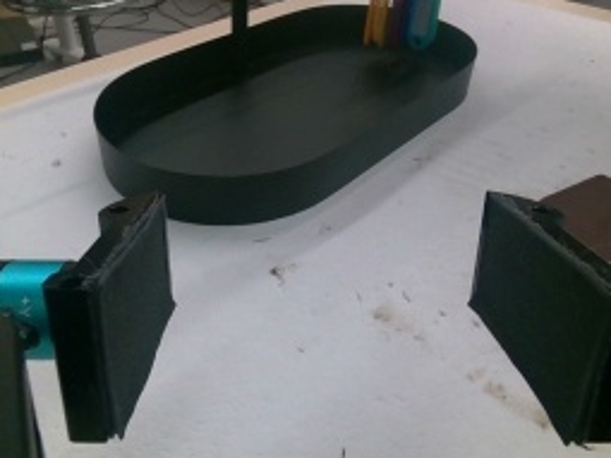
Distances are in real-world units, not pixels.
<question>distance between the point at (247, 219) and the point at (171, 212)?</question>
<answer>3.9 centimetres</answer>
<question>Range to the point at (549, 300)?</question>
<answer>8.5 centimetres</answer>
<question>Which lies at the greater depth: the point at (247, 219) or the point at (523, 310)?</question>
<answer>the point at (247, 219)</answer>
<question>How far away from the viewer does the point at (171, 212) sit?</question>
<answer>25.9 centimetres</answer>
